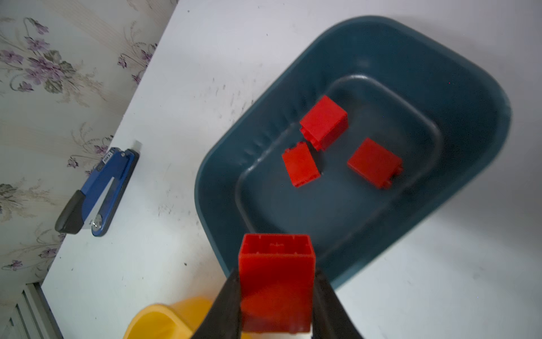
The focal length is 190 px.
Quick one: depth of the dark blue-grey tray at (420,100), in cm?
18.4 cm
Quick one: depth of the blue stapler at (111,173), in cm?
32.7 cm
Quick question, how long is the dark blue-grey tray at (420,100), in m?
0.244 m
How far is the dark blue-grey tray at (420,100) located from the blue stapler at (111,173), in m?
0.451 m
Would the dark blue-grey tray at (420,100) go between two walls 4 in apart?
no
